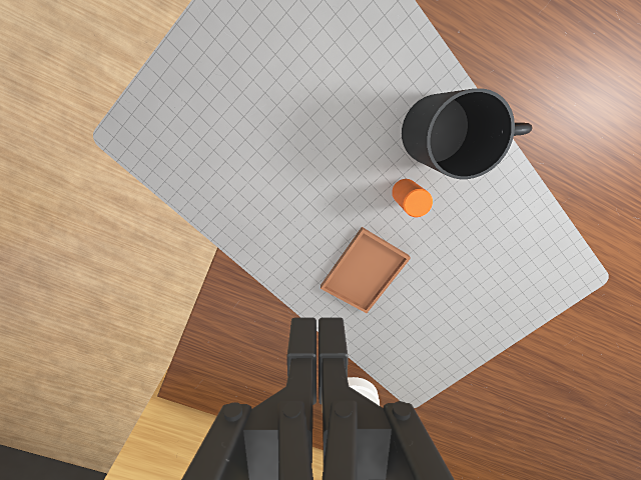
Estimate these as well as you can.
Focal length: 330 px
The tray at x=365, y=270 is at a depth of 46cm.
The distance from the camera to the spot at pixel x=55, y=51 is 94cm.
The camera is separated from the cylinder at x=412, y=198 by 36cm.
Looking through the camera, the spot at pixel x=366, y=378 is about 54cm away.
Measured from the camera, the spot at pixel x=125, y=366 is 138cm away.
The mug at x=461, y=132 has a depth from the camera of 39cm.
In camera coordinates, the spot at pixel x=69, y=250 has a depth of 118cm.
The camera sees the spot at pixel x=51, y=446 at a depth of 155cm.
